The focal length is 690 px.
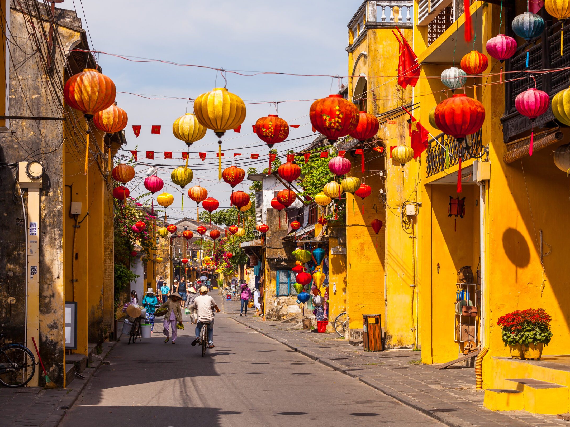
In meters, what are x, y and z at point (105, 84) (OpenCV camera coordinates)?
(-2.58, -1.86, 9.95)

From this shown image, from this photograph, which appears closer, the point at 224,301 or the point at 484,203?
the point at 484,203

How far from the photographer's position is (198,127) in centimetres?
1221

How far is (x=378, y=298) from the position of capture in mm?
24026

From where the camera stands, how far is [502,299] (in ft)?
40.9

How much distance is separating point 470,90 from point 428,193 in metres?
2.63

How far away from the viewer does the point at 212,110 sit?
33.8ft

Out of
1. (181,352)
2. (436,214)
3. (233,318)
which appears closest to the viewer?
(436,214)

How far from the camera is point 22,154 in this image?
42.0 ft

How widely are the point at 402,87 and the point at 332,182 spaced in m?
3.56

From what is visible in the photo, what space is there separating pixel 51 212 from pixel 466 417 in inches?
320

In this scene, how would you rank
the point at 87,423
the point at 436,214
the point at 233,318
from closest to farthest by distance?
the point at 87,423 → the point at 436,214 → the point at 233,318

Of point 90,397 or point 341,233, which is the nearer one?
point 90,397

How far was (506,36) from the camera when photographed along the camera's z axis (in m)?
10.7

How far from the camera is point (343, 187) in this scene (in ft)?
66.2

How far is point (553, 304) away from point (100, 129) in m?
8.87

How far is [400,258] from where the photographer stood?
20441 millimetres

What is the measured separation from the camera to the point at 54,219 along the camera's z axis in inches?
506

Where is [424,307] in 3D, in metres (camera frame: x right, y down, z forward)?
(3.33, 2.25, 16.51)

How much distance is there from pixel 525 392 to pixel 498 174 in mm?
4194

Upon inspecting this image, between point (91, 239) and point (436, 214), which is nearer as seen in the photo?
point (436, 214)

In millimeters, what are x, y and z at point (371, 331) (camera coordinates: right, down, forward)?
(2496, 3400, 19904)

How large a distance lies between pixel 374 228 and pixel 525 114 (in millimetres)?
13148
